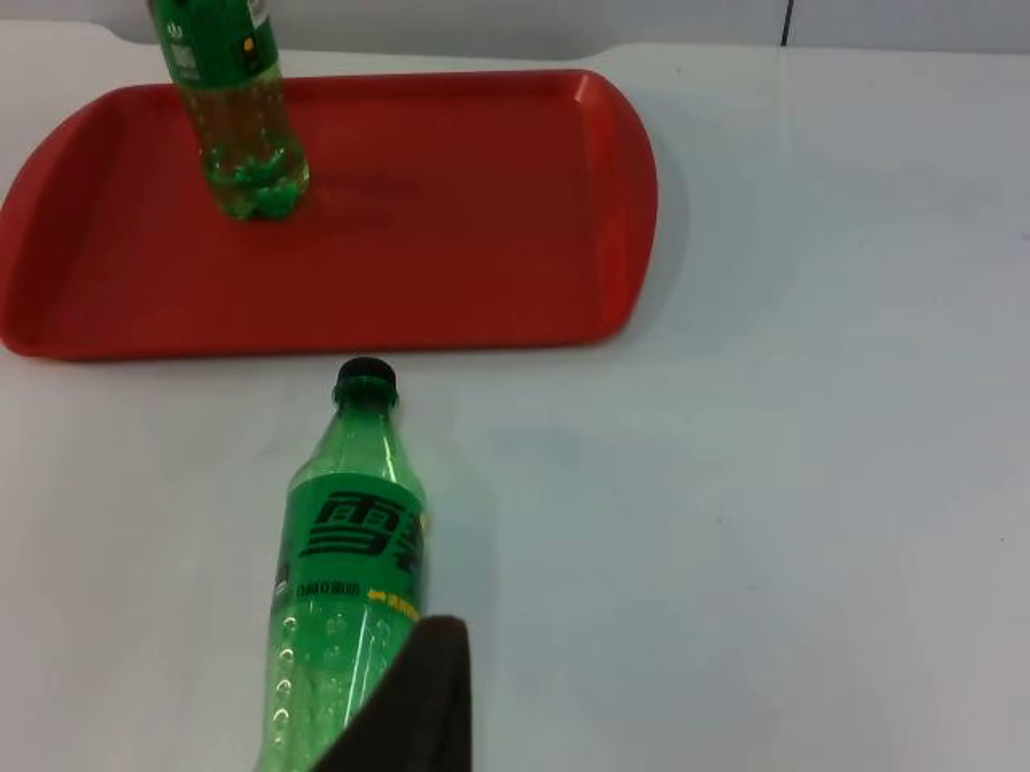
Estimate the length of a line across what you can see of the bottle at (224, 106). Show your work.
True size ≈ 5.4 cm
Opposite edges: (189, 115), (283, 91)
Size in the image = √((283 − 189)² + (115 − 91)²) = 97 px
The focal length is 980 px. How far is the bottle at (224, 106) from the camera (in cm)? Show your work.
Depth = focal length × true size ÷ size in the image = 980 × 5.4 ÷ 97 = 54.6 cm
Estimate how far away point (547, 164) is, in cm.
63.8
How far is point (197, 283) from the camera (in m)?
0.577
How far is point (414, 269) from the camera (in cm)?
57.7
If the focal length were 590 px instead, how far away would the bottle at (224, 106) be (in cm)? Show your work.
Depth = focal length × true size ÷ size in the image = 590 × 5.4 ÷ 97 = 32.8 cm
